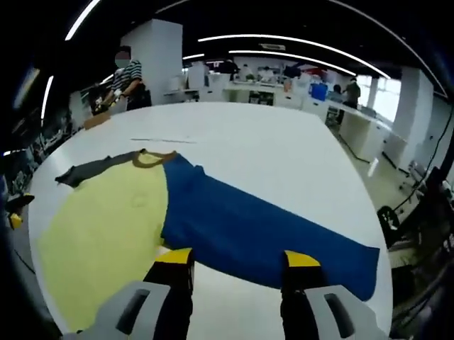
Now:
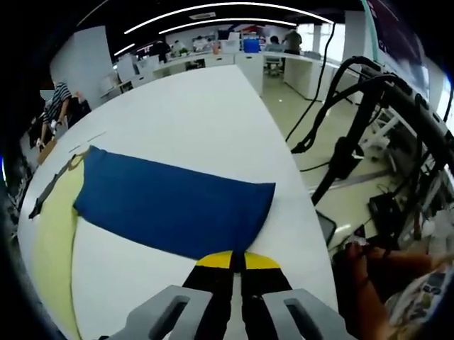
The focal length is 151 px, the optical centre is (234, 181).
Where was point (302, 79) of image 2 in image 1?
[357, 137]
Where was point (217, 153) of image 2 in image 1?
[344, 228]
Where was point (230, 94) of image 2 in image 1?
[332, 158]
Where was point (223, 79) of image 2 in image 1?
[316, 133]
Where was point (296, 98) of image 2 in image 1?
[348, 154]
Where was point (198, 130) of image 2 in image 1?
[322, 196]
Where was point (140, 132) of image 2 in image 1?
[253, 169]
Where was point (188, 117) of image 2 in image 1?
[306, 174]
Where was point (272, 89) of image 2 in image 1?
hidden
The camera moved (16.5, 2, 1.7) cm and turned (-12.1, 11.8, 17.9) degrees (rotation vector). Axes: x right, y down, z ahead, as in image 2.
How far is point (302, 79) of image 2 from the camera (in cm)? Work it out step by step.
In image 1: (357, 137)
Lens distortion: too large to triangulate
Estimated depth ≈ 195.9 cm
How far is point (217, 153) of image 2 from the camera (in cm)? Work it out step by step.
In image 1: (344, 228)
Lens distortion: too large to triangulate
Estimated depth ≈ 20.5 cm
